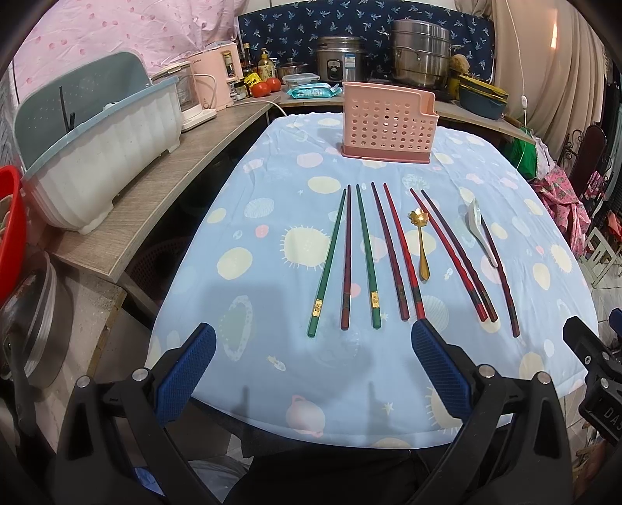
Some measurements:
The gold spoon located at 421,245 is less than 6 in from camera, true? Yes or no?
No
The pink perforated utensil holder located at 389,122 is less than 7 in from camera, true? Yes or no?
No
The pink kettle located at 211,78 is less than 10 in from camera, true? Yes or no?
No
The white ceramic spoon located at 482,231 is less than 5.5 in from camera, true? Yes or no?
No
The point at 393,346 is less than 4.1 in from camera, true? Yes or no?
No
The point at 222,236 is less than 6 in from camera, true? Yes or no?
No
